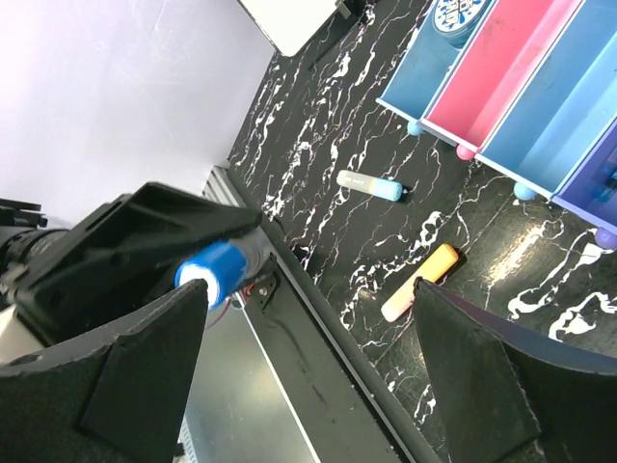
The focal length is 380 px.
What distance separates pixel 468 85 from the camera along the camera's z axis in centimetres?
37.8

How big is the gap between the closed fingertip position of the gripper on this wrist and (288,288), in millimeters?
480

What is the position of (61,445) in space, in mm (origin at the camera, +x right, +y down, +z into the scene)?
(-44, 36, 65)

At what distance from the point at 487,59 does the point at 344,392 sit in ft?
1.398

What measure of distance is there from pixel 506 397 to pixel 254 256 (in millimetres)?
165

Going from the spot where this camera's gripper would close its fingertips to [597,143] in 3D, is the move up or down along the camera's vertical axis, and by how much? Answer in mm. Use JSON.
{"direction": "up", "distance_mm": 85}

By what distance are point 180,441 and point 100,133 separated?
686 mm

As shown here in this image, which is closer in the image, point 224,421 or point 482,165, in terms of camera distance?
point 482,165

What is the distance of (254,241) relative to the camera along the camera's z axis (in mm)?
227

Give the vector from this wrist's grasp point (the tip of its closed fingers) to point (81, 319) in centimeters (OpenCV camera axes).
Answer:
(-12.3, 2.6, 5.3)

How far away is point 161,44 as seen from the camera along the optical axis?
703 mm

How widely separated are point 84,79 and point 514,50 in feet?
2.297

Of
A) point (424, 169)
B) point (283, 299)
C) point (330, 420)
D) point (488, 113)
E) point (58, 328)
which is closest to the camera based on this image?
point (58, 328)

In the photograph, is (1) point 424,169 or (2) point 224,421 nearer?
(1) point 424,169

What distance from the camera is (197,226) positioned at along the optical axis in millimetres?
224

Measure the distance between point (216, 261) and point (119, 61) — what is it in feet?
2.215

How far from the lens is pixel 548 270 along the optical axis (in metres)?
0.342

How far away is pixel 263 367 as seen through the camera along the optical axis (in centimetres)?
64.8

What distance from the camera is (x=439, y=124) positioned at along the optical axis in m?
0.390

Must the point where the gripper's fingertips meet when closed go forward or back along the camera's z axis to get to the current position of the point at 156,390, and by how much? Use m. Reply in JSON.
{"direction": "back", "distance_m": 0.050}

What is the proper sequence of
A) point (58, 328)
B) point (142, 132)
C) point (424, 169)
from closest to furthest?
point (58, 328) → point (424, 169) → point (142, 132)

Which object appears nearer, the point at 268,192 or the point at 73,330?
the point at 73,330

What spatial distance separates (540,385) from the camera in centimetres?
6.5

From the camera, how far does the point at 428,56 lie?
42.4cm

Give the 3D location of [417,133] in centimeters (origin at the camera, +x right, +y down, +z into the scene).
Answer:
(12.1, -11.7, 43.1)

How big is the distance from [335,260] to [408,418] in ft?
0.739

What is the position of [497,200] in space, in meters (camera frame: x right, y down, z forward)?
(0.191, -0.036, 0.386)
